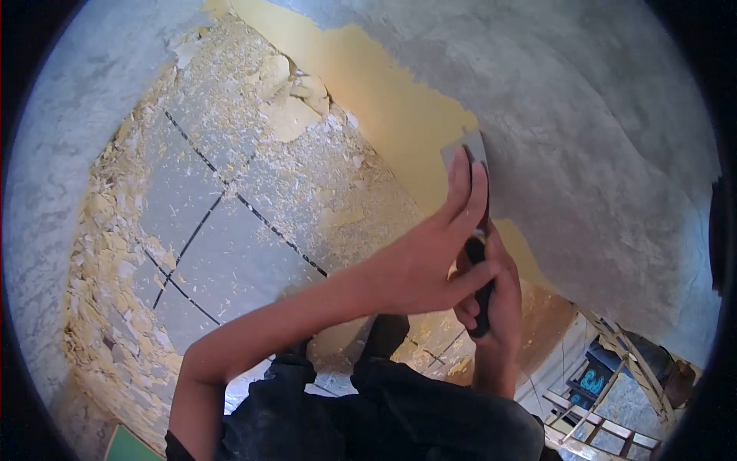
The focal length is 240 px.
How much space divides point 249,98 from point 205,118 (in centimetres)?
10.3

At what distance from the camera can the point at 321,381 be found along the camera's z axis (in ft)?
1.83

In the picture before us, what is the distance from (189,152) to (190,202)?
0.11 m

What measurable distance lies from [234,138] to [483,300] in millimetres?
499

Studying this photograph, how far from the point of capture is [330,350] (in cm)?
54.1

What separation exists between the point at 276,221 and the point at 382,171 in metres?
0.24

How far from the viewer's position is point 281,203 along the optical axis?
443 millimetres

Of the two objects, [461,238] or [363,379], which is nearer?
[461,238]

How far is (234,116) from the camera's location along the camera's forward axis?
38.3 cm

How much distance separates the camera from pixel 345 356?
552 mm

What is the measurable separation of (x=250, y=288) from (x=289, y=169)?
0.27m

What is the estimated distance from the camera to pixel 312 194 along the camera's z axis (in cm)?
45.6

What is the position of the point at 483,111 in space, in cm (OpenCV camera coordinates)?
(9.7, -10.2, 15.6)

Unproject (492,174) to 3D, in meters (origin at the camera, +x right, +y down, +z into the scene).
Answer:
(0.129, -0.062, 0.208)

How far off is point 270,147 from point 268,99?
0.334 feet

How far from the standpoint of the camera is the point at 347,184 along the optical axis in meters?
0.47

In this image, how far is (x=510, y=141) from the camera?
6.17 inches

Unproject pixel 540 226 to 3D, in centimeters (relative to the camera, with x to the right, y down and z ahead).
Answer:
(18.3, -0.9, 19.8)

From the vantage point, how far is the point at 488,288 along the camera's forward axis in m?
0.21
